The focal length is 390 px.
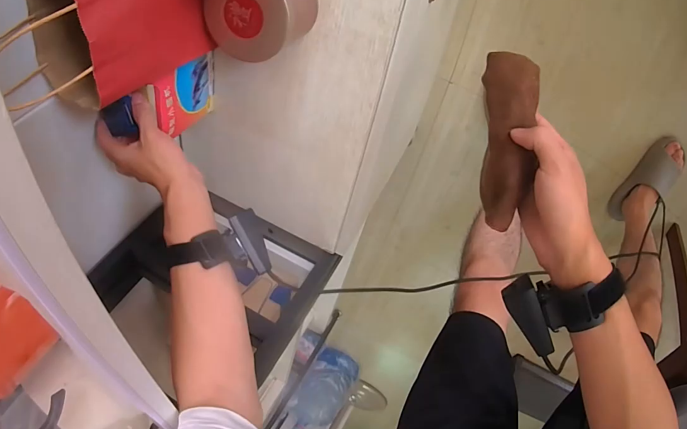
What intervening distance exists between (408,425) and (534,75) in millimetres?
451

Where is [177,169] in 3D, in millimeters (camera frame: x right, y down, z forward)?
(-170, -47, 369)

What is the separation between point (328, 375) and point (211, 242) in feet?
4.81

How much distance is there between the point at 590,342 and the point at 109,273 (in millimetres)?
611

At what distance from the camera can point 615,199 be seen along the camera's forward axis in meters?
0.77

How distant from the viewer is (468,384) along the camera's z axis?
1.513 feet

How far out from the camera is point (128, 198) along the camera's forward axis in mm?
495

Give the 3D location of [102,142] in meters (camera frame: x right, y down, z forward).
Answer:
(-0.282, -0.087, 0.388)

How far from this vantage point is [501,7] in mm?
656

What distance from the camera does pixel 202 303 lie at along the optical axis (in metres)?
0.33

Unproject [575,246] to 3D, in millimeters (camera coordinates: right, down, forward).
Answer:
(176, 24, 253)

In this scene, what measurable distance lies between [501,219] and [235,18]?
1.005 ft

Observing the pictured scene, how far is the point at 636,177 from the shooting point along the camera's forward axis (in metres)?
0.70

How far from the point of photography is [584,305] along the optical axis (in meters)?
0.25

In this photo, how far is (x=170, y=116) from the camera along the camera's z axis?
419 millimetres

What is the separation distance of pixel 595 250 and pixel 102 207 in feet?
1.90

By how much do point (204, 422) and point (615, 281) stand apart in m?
0.35

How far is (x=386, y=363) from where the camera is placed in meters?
1.78
